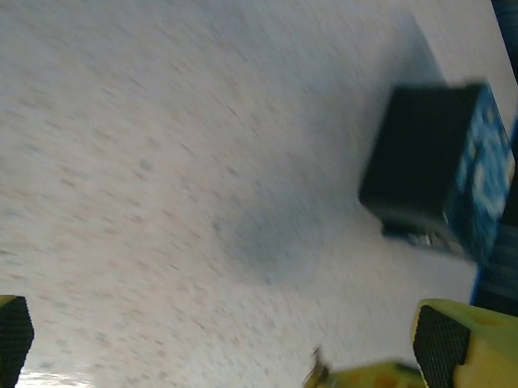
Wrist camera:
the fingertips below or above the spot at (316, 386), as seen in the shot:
above
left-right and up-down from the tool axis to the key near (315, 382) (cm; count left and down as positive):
(-5, 10)
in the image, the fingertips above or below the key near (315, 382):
above
